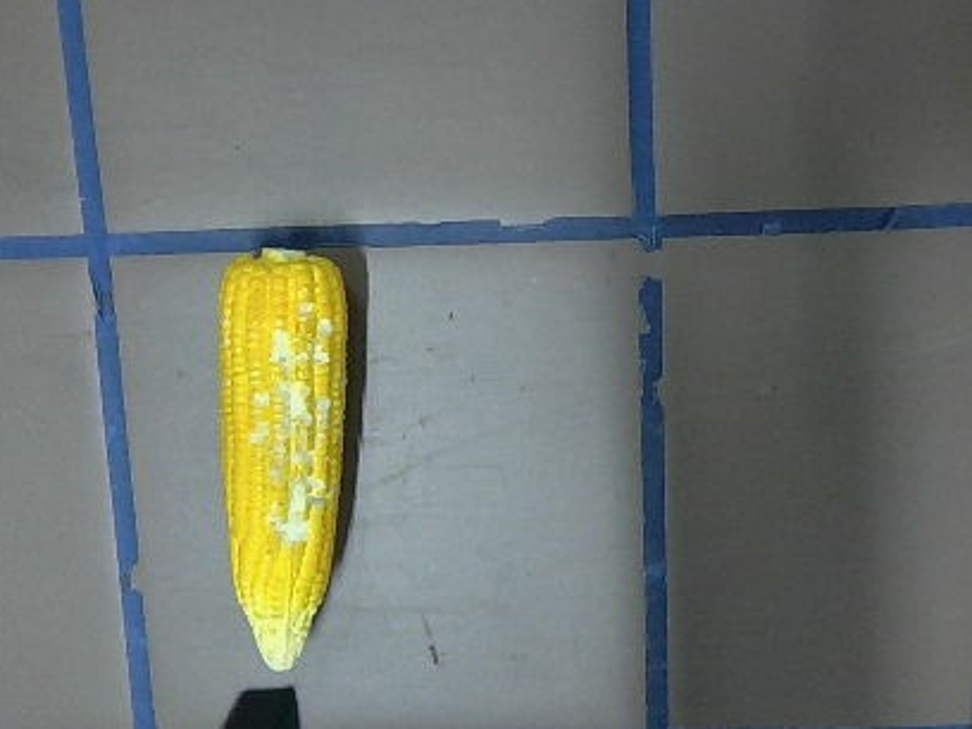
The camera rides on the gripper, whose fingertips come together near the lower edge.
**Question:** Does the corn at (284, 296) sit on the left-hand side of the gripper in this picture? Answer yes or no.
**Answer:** yes

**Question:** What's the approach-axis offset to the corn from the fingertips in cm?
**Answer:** About 28.9 cm, forward only.

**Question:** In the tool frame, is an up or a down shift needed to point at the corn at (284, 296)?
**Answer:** It's up.

